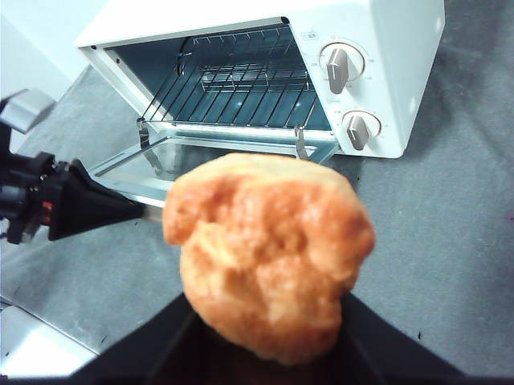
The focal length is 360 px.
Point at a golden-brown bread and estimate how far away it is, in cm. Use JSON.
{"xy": [269, 249], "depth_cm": 7.5}
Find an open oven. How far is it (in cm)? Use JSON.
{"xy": [385, 48], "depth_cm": 27.4}
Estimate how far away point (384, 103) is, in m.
0.31
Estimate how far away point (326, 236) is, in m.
0.07
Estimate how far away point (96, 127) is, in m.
0.73
